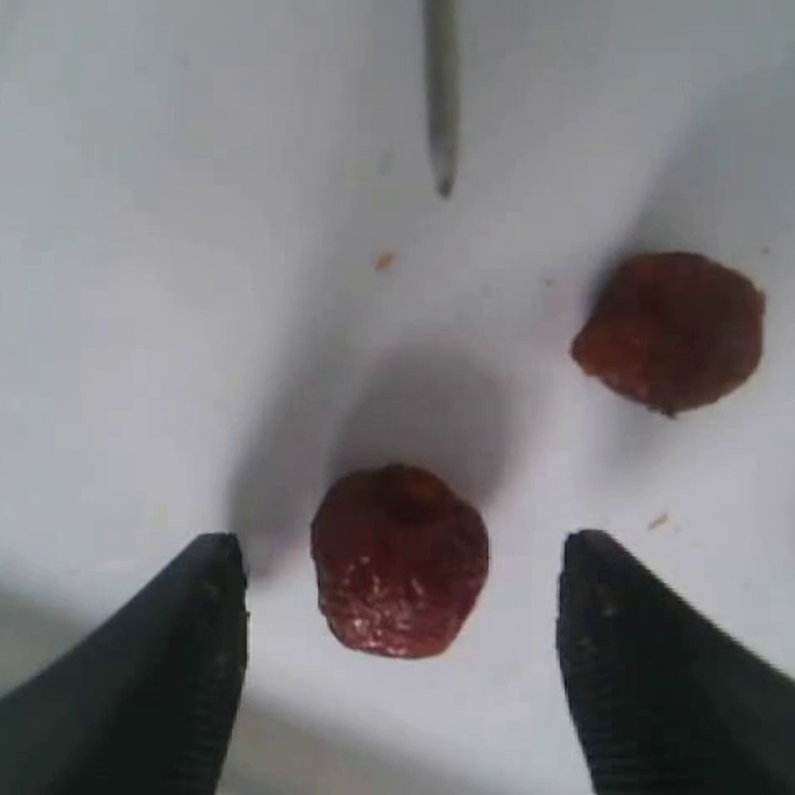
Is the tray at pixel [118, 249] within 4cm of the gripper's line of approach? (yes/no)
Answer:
no
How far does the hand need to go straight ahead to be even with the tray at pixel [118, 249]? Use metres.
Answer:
0.012
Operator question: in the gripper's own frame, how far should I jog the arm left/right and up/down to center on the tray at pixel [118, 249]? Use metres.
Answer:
left 0.040; up 0.049
